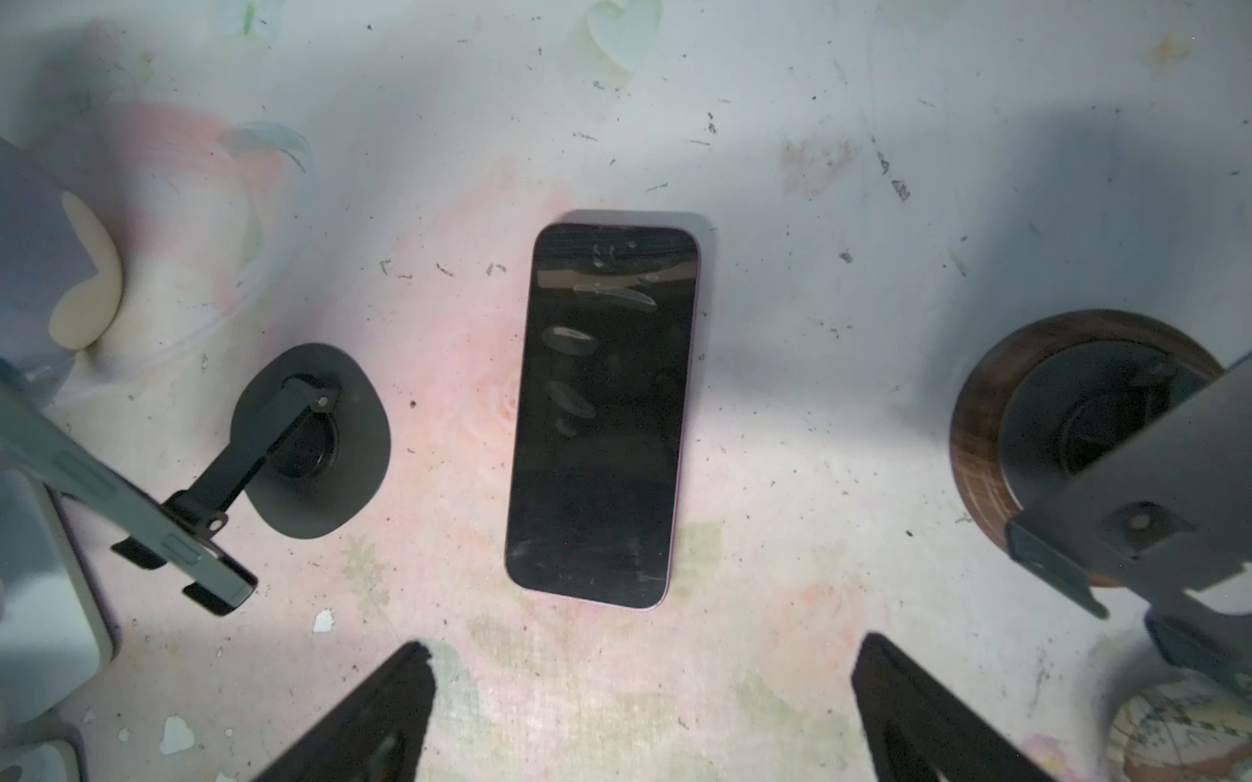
Q1. 1 in of clearance, enough for the pink-edged phone? Write 1 for yes and 0 for no.
A1. 0

Q2. How far does the brown tape roll lie from the point of view of this shot? Tell me briefly.
A2. Roughly 6.4 in from the viewpoint.

Q3. Distance of the pink-edged phone from the lens? Tell me briefly.
A3. Roughly 7.2 in.

